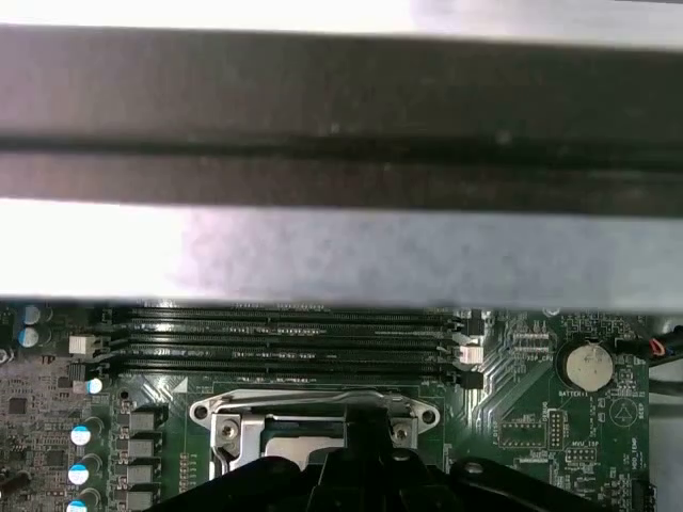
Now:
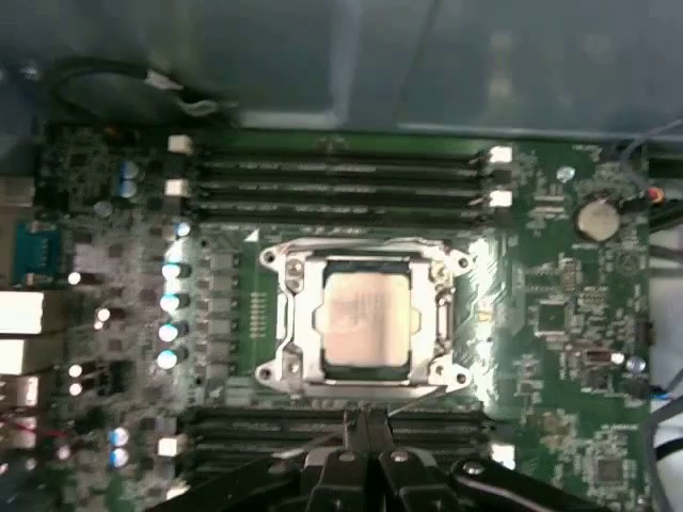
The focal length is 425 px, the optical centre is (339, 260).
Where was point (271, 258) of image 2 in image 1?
[202, 413]
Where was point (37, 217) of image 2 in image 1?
out of view
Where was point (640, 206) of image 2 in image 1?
[638, 348]
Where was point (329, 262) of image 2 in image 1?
[269, 422]
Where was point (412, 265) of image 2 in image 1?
hidden
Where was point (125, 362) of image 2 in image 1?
out of view
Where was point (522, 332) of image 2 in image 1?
hidden
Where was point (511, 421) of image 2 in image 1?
out of view
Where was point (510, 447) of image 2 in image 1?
out of view
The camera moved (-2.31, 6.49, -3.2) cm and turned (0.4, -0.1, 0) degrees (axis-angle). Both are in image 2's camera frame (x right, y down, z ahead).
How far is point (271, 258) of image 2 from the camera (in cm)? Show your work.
Match in image 1: (202, 413)
Lens distortion: small
Corrected for the turn = (202, 413) rotated by (-0.4, 0.1, 0) degrees = (202, 416)
Shift in y = 416 - 258 = 158 px
Pixels from centre = 416 - 260 = 156 px
Depth = (focal length * move down - pixels from centre * move ahead) / shift = (425 * 6.49 - 156 * (-3.2)) / 158 = (2758.25 - (-499.2)) / 158 = 3257.45 / 158 = 20.6 cm
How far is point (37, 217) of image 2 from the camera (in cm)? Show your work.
Match in image 1: out of view, so can't triangulate
Depth by eye: about 20.0 cm
